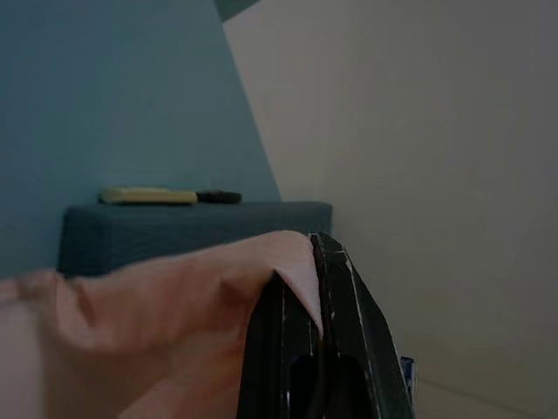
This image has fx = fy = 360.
Of the two, the spot at 148,175 and the spot at 530,172, which one is farther back? -> spot at 530,172
Would the spot at 206,309 be farther from the viewpoint than the spot at 538,126? (yes/no) -> No.
From where this photo was taken, how far away is the spot at 510,111 in cm? -> 94.7
Which sits closer to the camera, the spot at 357,343 or the spot at 155,208, in this frame? -> spot at 357,343
Kindly provide the distance between the spot at 530,172 and the spot at 206,309. In cm, please. -> 108.3
